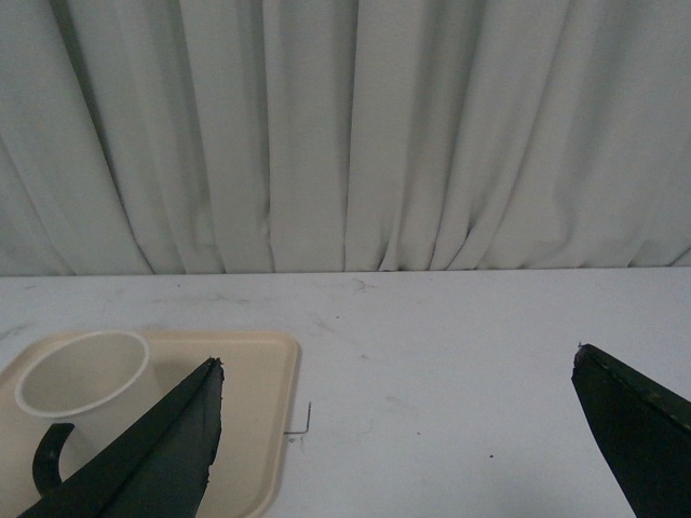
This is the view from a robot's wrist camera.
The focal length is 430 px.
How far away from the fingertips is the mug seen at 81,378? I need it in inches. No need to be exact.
14
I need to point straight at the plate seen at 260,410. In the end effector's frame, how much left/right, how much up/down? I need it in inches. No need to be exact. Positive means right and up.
-4, -10
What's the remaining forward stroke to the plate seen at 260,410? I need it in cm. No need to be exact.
21
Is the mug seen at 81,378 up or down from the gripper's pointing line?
down
